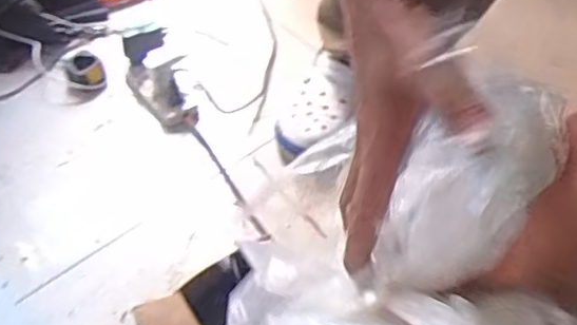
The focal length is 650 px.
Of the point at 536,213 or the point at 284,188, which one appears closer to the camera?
the point at 536,213

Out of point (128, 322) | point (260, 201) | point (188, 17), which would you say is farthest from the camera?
point (188, 17)

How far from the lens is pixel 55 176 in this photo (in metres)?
0.900

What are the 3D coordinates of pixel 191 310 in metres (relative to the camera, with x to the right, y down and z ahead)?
(-0.095, 0.145, 0.637)

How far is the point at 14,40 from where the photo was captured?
3.640 feet

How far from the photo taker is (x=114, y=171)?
3.068 ft

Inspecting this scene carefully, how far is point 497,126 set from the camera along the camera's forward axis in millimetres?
332

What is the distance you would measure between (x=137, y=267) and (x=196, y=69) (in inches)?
12.87

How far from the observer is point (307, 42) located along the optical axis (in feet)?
3.720

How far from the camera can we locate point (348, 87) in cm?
91.0

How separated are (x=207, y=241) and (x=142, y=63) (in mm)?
308

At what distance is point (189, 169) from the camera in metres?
0.947

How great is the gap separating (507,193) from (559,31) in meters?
0.791

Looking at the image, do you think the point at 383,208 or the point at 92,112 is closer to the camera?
the point at 383,208

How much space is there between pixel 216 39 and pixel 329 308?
0.782m

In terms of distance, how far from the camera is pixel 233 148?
933 millimetres

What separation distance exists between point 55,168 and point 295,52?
43.8 cm

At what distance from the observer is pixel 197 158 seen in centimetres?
96.7

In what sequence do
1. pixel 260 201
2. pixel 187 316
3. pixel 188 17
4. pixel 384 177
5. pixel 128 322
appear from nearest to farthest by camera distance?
pixel 384 177 < pixel 187 316 < pixel 128 322 < pixel 260 201 < pixel 188 17

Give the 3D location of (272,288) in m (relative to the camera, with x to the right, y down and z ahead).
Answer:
(-0.011, 0.083, 0.432)

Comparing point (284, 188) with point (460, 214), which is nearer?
point (460, 214)

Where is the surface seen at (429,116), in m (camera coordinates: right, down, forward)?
(0.081, -0.026, 0.376)
